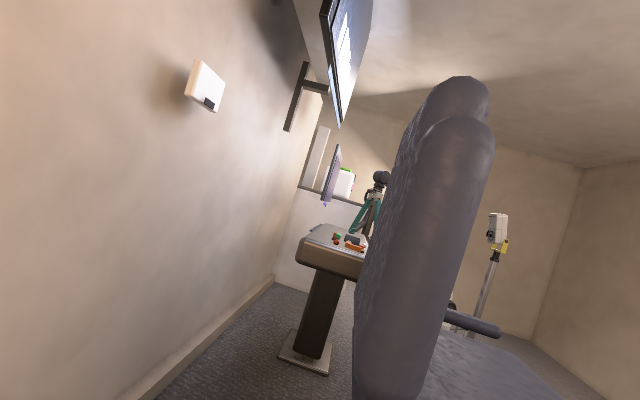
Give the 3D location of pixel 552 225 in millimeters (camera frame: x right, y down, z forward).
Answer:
(4129, 453, 5259)

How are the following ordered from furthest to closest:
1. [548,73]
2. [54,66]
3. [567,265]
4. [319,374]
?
[567,265] > [548,73] > [319,374] > [54,66]

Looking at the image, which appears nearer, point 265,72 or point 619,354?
point 265,72

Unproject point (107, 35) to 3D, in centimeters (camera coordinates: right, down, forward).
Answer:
(-62.4, -48.3, 87.0)

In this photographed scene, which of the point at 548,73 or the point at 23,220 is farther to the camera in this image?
the point at 548,73

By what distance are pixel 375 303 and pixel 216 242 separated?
57.07 inches

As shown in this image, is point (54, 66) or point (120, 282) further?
point (120, 282)

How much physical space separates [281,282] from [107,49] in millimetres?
3701

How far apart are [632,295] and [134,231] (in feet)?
17.915

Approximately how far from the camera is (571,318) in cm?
454.5

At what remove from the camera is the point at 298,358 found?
2.427m

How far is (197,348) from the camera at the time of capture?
2.095 meters

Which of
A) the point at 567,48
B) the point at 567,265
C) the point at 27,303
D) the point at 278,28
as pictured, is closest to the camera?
the point at 27,303

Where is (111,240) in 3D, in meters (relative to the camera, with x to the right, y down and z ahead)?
(-0.790, 0.153, 1.122)

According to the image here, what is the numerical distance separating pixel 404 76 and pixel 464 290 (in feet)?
12.847

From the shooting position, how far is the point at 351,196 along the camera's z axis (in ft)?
18.583

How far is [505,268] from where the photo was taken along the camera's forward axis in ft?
17.493

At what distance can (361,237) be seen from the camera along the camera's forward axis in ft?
9.682

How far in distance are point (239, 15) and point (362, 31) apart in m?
1.324

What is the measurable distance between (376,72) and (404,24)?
3.790 ft

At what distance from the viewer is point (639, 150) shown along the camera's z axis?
3.952 metres

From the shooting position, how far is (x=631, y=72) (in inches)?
101.74

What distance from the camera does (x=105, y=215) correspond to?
105.9 centimetres
